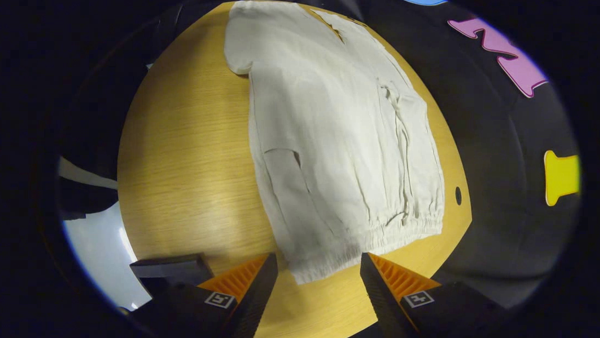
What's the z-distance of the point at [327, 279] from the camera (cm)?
About 14.1 cm from the camera.

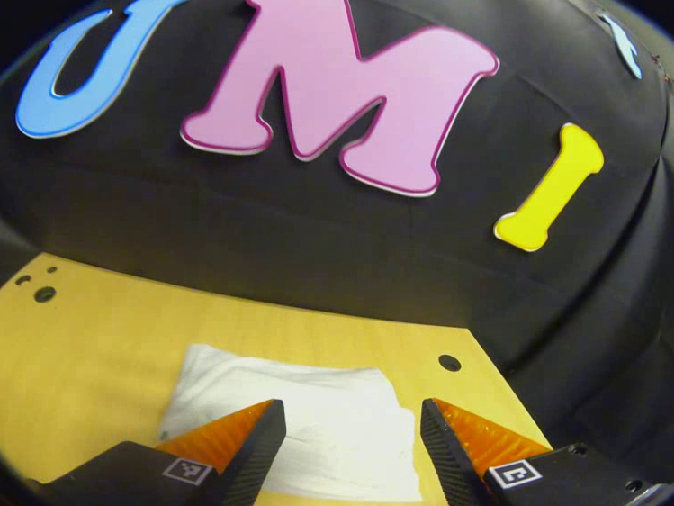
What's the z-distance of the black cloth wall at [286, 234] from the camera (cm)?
About 42.6 cm from the camera.

